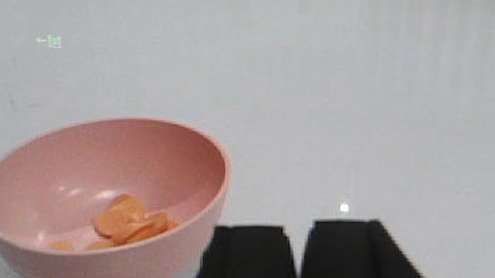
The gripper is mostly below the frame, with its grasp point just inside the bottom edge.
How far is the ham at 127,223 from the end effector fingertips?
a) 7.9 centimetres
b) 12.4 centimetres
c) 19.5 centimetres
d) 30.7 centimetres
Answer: d) 30.7 centimetres
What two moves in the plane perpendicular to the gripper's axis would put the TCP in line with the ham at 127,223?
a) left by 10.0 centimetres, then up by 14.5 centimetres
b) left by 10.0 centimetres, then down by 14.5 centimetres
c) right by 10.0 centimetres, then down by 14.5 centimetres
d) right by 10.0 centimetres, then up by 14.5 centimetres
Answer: b) left by 10.0 centimetres, then down by 14.5 centimetres
